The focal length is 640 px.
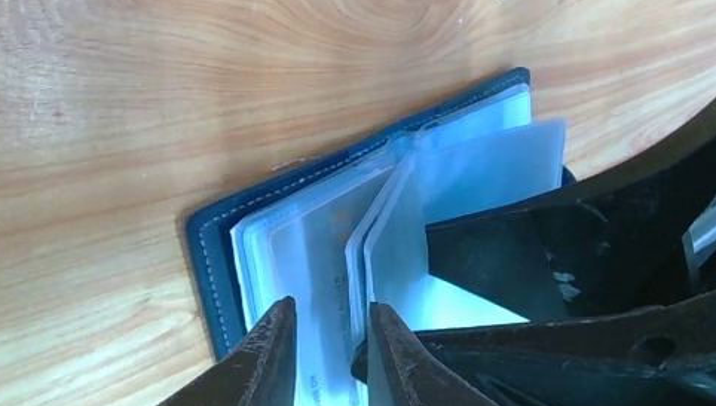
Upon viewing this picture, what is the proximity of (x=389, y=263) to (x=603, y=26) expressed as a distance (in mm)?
178

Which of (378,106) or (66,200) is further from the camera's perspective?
(378,106)

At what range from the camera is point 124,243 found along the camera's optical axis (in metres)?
0.162

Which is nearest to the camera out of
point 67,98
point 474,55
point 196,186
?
point 67,98

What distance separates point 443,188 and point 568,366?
89mm

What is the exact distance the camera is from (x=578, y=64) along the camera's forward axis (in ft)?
0.986

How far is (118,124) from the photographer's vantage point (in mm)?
153

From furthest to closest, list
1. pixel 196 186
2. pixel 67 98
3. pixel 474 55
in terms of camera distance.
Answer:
pixel 474 55, pixel 196 186, pixel 67 98

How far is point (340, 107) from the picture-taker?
203 millimetres

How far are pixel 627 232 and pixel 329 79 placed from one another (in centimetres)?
10.5

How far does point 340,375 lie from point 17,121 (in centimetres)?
12.8

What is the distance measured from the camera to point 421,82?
0.227 metres

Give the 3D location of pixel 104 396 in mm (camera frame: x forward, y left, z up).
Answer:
(169, 69, -52)

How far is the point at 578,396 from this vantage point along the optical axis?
0.502ft

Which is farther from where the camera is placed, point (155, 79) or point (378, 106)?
point (378, 106)

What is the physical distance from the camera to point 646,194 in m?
0.196

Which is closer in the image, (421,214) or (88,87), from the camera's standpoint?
(88,87)

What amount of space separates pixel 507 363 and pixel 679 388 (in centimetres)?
3.8

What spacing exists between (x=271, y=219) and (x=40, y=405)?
0.077 metres

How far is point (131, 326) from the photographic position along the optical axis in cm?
17.0

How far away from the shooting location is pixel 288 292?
0.192 meters

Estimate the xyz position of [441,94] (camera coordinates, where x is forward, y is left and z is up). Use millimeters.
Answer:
(237, -30, 39)

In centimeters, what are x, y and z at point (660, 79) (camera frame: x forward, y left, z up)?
(37.1, -17.0, 6.9)
